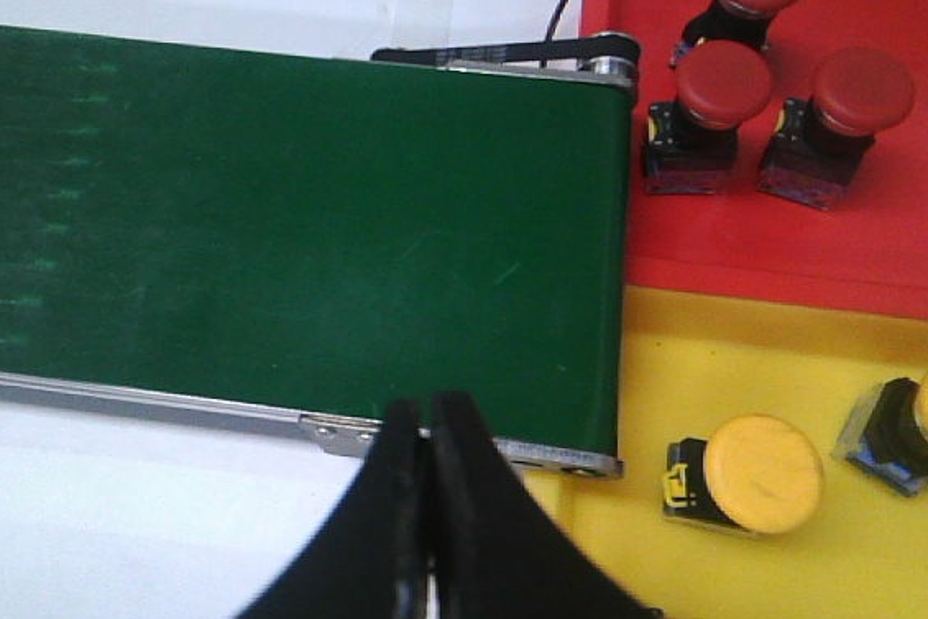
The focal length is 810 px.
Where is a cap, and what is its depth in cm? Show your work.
Pixel: (761, 463)
Edge pixels: (705, 473), (822, 473)
Size in pixels = 822 − 705 = 117 px
Actual size ≈ 3.7 cm
Distance = focal length × actual size ÷ size in pixels = 810 × 3.7 ÷ 117 = 25.6 cm
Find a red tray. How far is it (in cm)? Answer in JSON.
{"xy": [877, 252], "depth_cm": 37.2}
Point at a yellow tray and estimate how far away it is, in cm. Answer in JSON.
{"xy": [856, 583], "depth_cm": 31.8}
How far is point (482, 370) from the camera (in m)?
0.287
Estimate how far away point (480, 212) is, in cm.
31.1
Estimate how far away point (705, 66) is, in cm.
32.3
